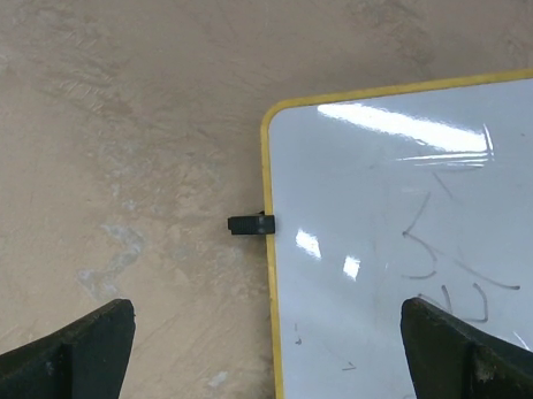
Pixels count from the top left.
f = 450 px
- Right or left: which way to slide the gripper toward the whiteboard near 452,192?
A) left
B) right
- B
- What forward advance puts the fingertips level with the whiteboard near 452,192?
A) 3 in
B) 5 in
- B
